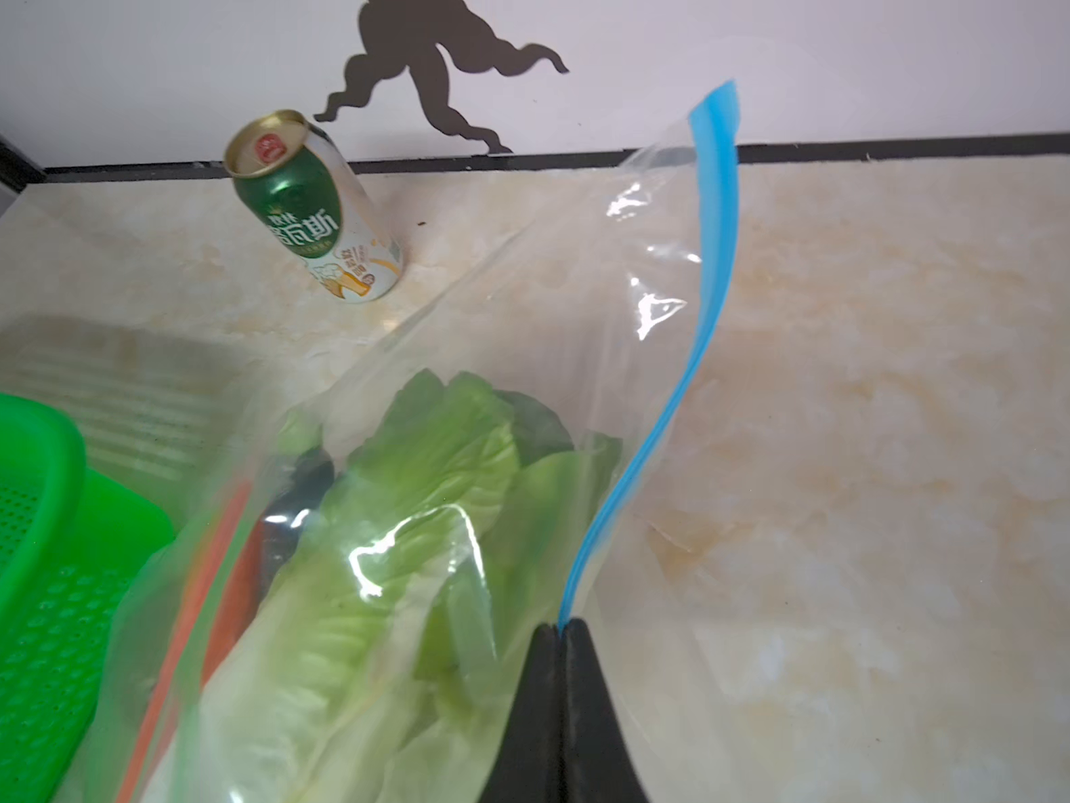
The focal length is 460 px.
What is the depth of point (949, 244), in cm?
28.6
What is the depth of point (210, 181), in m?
0.473
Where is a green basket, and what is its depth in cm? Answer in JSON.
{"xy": [44, 537], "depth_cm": 20.7}
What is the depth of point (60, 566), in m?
0.224
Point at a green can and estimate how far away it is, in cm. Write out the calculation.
Pixel: (292, 176)
Edge pixels: (280, 241), (353, 174)
Size in the image = √((353 − 280)² + (241 − 174)²) = 99 px
Real size ≈ 6.1 cm
Depth = focal length × real size ÷ size in the image = 460 × 6.1 ÷ 99 = 28.3 cm
